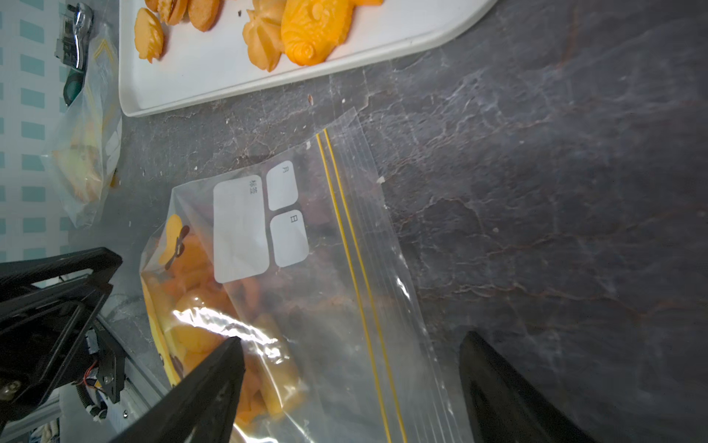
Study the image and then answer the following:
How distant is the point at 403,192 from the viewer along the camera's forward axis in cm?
12.1

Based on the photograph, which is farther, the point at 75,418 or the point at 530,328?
the point at 75,418

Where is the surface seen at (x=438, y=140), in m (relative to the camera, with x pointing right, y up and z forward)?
(0.041, 0.031, 0.111)

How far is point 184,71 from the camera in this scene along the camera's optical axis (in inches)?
8.91

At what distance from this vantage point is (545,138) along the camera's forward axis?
0.299 feet

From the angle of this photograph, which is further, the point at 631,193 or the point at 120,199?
the point at 120,199

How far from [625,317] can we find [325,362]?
134mm

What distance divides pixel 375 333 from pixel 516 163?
0.321ft

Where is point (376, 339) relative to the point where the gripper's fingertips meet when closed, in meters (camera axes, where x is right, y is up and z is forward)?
(0.014, -0.010, 0.035)

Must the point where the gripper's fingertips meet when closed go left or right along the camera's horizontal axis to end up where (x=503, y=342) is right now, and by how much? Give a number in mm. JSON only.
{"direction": "right", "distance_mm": 62}

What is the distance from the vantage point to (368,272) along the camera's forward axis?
0.433 feet

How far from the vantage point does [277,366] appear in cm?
15.6

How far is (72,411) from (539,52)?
85.4 cm

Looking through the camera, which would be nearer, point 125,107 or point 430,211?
point 430,211

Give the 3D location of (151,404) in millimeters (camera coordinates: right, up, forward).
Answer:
(-232, -209, 292)

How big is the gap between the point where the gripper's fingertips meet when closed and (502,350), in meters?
0.06

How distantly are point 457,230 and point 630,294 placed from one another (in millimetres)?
55

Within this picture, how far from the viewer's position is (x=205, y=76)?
0.21 m

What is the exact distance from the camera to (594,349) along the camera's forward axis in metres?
0.09

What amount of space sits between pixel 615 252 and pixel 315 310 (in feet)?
0.45

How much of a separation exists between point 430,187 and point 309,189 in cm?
7.3

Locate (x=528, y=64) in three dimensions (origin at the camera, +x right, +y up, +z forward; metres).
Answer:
(0.068, 0.053, 0.093)

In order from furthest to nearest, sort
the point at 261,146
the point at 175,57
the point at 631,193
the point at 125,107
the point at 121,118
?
the point at 121,118, the point at 125,107, the point at 175,57, the point at 261,146, the point at 631,193

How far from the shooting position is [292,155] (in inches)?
6.28

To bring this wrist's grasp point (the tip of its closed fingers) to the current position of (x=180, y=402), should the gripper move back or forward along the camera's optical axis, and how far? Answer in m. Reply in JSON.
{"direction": "back", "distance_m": 0.033}

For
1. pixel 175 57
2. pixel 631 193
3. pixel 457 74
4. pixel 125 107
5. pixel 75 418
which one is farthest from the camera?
pixel 75 418

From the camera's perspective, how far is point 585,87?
85 mm
